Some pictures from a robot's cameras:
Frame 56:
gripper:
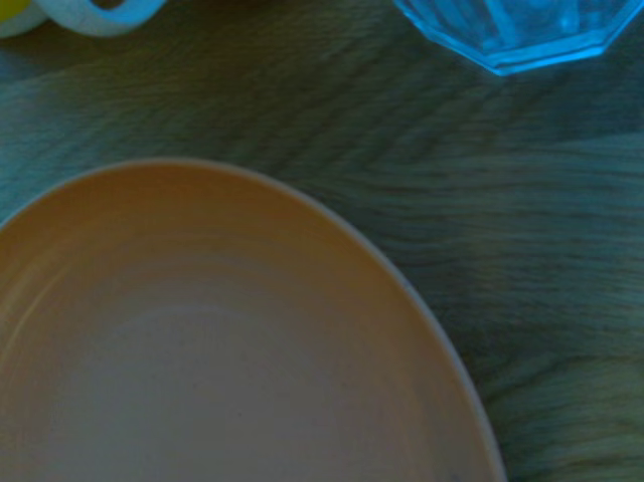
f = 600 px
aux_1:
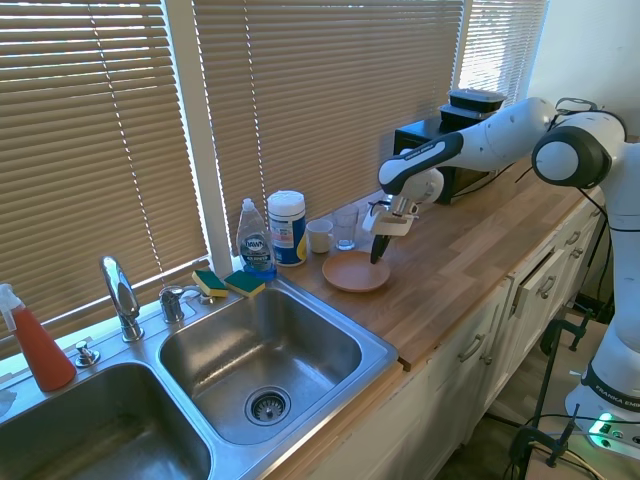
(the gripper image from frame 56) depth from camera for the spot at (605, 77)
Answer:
About 5.6 inches
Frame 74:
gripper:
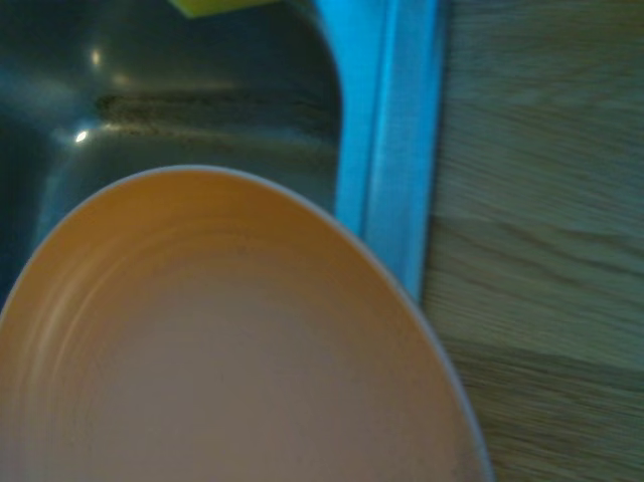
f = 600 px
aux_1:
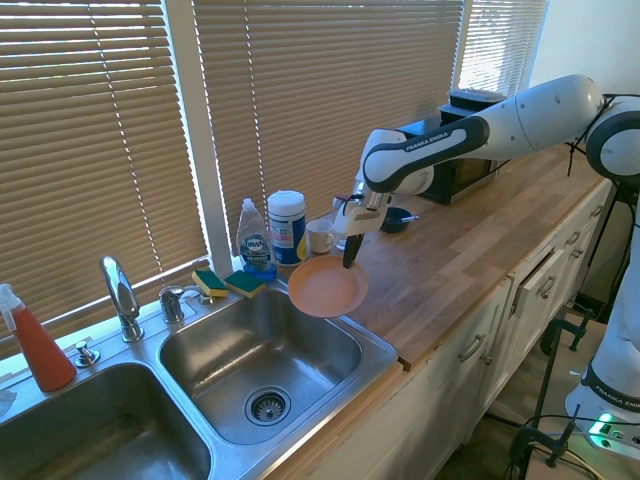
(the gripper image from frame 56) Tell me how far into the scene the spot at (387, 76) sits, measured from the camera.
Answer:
About 6.5 inches
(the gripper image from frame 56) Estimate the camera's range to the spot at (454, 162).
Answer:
About 6.1 inches
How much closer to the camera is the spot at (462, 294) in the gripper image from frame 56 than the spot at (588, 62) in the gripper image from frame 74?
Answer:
3.8 inches
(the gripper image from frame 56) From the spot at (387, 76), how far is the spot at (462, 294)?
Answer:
About 2.4 inches
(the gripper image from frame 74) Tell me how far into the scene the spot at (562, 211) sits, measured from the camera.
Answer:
About 9.4 inches
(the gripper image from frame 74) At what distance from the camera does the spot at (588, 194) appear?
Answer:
About 9.3 inches
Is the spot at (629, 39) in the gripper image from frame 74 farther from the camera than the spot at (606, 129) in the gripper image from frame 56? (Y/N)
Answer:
Y
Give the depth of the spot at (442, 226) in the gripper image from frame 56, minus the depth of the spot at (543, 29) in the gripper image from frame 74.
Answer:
-3.9 inches
